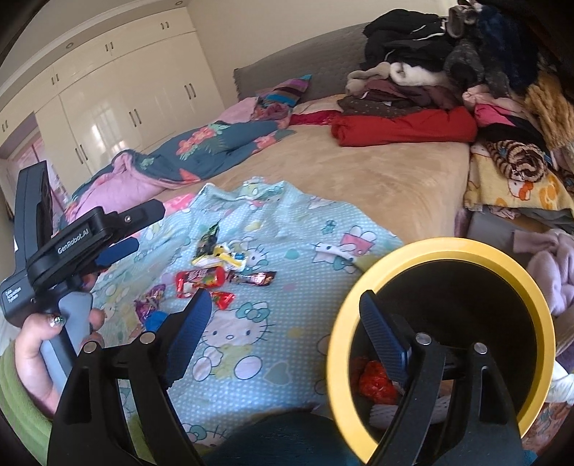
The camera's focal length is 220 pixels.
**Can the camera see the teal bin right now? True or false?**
false

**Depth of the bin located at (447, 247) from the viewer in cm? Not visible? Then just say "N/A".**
21.9 cm

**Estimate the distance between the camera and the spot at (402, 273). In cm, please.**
22.9 cm

